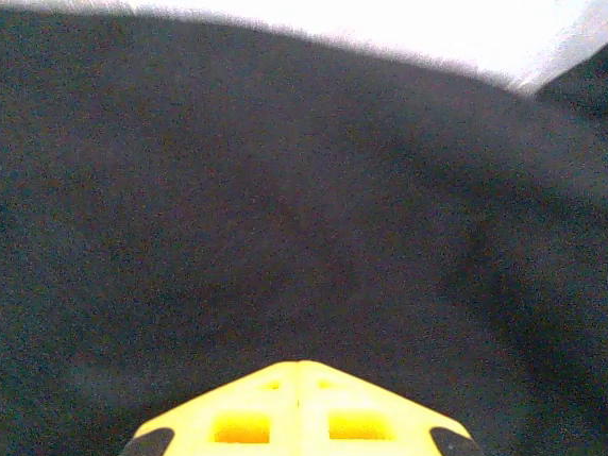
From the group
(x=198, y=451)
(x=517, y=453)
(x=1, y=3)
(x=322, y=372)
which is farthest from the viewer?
(x=1, y=3)

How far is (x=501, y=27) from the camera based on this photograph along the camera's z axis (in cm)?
16.2

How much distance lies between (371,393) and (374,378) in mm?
52

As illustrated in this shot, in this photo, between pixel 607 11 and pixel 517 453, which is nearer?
pixel 517 453

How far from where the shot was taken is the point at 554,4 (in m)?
0.163

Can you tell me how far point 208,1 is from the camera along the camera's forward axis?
0.526 feet

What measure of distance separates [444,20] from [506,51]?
0.088 feet

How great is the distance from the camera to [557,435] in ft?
0.400

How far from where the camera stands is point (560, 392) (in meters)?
0.124

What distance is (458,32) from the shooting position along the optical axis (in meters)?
0.161

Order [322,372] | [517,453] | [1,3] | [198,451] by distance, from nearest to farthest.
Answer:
[198,451] < [322,372] < [517,453] < [1,3]

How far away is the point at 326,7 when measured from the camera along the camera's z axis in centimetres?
16.1

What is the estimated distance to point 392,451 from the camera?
0.192ft

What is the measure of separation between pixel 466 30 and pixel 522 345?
11.9 cm

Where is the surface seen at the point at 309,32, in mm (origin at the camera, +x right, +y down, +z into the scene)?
(2, -76, 160)

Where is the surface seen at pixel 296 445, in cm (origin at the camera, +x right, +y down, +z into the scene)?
(-0.1, 3.1, 5.9)

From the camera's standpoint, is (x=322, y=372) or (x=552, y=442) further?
(x=552, y=442)

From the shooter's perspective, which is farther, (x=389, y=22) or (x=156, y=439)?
(x=389, y=22)

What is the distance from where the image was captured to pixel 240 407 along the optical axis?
0.071 m

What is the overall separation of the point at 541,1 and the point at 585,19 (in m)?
0.018

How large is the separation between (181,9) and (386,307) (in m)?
0.136

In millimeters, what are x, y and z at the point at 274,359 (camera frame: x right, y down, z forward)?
(-9, 39, 124)
